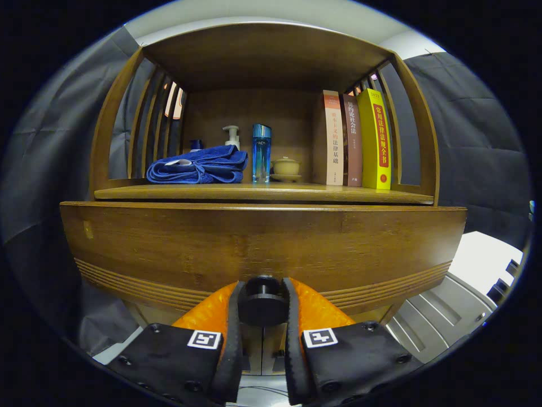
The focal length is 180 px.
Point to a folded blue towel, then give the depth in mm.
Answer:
[197, 167], 310 mm

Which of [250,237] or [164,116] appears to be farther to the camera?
[164,116]

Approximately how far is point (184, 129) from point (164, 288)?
0.602 metres

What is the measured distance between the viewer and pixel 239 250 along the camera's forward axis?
0.500 ft

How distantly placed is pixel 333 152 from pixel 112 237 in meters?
0.460

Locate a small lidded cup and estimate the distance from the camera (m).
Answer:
[285,168], 0.509 m

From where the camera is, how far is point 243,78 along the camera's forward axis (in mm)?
478

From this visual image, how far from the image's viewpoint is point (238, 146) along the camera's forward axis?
0.553m

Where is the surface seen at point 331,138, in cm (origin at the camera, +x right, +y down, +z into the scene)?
(14.8, -18.2, 40.8)

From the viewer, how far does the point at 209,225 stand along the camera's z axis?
147 mm

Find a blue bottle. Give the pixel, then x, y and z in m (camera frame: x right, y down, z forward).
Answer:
(261, 152), at (-0.026, -0.172, 0.530)

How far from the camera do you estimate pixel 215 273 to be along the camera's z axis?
0.154m

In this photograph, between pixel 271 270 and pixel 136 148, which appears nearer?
pixel 271 270

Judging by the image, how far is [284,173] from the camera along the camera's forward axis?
51.6 centimetres

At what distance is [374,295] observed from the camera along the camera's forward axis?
6.59 inches

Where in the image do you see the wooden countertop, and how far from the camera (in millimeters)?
[403,196], 231 millimeters

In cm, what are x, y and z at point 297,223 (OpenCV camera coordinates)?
(2.2, 1.9, 15.2)

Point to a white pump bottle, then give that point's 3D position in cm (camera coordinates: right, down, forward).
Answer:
[232,135], at (-11.7, -24.5, 53.5)

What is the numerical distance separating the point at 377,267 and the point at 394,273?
0.116ft

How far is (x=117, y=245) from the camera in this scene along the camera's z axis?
147mm

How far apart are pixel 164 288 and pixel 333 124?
49.2cm

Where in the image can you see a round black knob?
(262,299)

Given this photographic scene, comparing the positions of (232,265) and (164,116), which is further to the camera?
(164,116)
